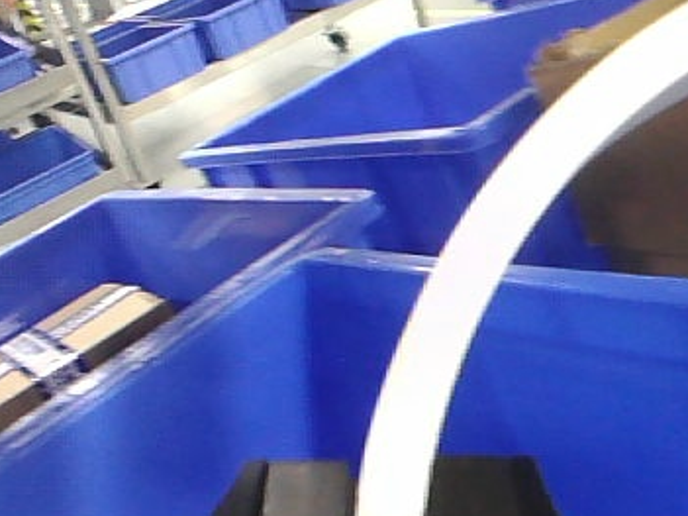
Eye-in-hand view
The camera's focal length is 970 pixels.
Would you say the surface at (63, 163) sits under 200 cm away from the camera?
no
Find the distance between the surface at (294, 515) and the camera. Roughly is fine.
10 cm.
Which object has the greater depth, the surface at (394, 51) or the surface at (514, 136)?
That would be the surface at (394, 51).
